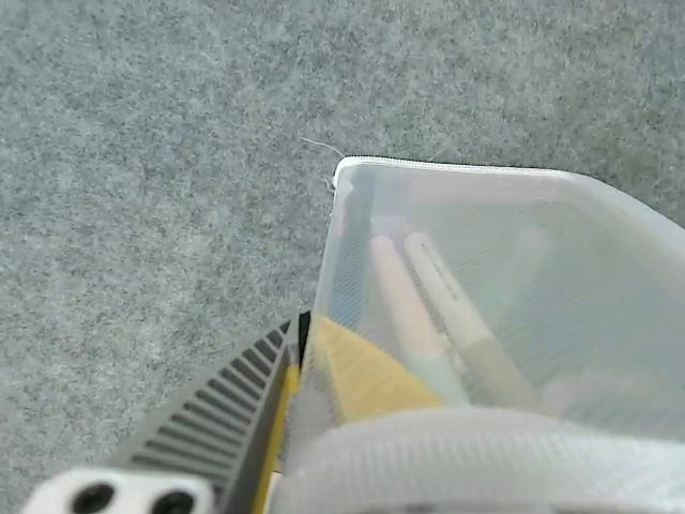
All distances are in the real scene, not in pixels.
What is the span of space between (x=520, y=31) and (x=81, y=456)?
32.3cm

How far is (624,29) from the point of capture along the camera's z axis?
260mm

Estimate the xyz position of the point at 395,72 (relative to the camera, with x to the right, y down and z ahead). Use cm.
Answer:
(3.3, -9.3, 25.2)

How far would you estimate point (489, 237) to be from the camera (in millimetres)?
204

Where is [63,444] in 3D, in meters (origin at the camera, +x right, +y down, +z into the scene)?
(-0.143, 0.103, 0.262)

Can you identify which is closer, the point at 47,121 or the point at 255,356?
the point at 255,356

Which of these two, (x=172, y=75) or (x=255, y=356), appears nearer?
(x=255, y=356)

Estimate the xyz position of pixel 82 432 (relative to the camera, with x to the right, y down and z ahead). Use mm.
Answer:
(-132, 96, 261)

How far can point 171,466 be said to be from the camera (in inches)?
2.44

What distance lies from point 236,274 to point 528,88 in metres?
0.184

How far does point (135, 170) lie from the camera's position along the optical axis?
0.248 metres

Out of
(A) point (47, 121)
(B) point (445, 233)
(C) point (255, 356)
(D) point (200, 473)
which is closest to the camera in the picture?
(D) point (200, 473)

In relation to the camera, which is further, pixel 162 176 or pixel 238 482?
pixel 162 176

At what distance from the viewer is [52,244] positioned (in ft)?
0.818

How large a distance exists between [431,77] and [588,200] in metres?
0.099

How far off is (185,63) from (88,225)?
95 mm

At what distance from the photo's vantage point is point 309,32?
24.6 cm

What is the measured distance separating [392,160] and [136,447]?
20.2 centimetres

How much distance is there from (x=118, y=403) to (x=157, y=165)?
5.03 inches

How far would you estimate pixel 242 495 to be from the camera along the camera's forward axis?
6.3 centimetres

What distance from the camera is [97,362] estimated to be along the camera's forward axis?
0.258 metres

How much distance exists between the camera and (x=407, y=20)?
0.249 meters

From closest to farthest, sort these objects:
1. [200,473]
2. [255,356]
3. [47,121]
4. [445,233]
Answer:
[200,473] → [255,356] → [445,233] → [47,121]
